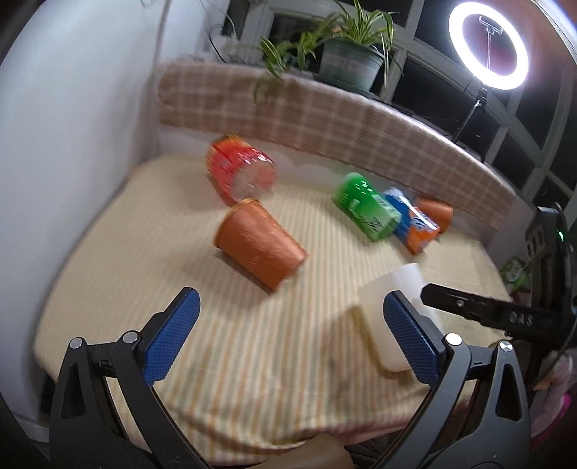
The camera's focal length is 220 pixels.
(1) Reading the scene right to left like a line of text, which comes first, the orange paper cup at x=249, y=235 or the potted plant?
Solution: the potted plant
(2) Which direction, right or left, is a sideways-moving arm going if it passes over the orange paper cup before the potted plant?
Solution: right
